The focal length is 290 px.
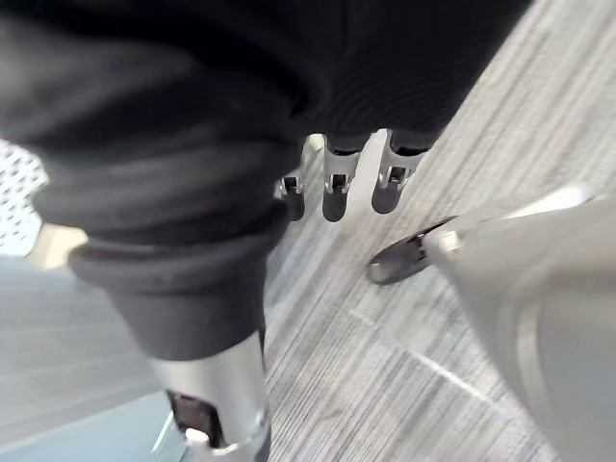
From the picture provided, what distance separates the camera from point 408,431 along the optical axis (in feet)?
1.80

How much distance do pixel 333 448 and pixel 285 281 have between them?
1.146ft

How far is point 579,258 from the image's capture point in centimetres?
10.5

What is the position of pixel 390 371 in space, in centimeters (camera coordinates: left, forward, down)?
(-17.6, 56.8, 25.3)

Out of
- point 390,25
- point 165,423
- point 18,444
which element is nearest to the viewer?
point 390,25

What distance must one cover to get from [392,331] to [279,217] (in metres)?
0.57

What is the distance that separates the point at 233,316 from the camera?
0.07 metres

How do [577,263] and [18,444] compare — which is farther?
[18,444]

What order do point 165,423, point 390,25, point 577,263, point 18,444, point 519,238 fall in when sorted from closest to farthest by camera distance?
point 390,25 → point 577,263 → point 519,238 → point 18,444 → point 165,423

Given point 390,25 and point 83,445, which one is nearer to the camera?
point 390,25

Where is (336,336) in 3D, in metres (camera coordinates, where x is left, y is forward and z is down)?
(-0.075, 0.605, 0.197)

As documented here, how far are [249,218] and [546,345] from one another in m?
0.13

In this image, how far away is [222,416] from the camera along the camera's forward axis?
0.07m

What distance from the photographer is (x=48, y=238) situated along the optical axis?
0.871ft

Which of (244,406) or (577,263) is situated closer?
(244,406)

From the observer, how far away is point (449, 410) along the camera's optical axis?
533 millimetres

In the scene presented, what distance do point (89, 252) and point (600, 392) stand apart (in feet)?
0.53

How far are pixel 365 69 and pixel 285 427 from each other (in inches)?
27.75

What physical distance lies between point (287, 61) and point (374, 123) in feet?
0.14

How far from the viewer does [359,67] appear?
66mm

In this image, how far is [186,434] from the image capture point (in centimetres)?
7.6

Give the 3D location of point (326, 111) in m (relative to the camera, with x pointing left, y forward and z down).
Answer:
(-0.007, 0.076, -0.034)

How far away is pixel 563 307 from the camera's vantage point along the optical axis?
0.359ft
